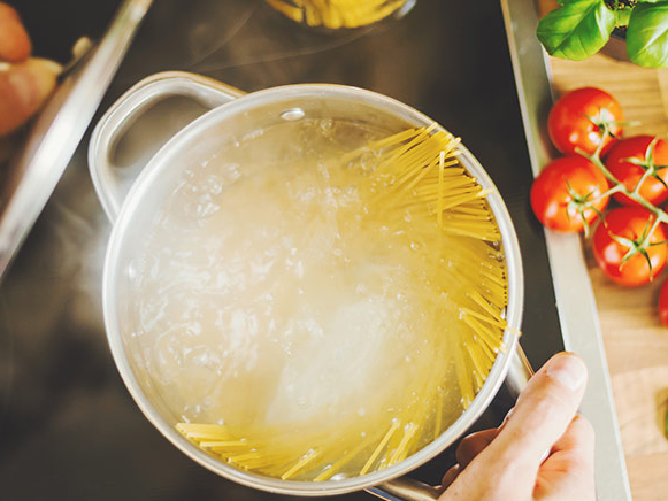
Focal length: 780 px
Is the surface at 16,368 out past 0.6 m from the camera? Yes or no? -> no
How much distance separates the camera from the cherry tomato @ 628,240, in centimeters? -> 39.6
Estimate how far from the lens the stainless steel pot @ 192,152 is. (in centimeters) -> 39.3
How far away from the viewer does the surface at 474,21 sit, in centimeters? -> 44.1
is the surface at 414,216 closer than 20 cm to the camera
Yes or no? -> no
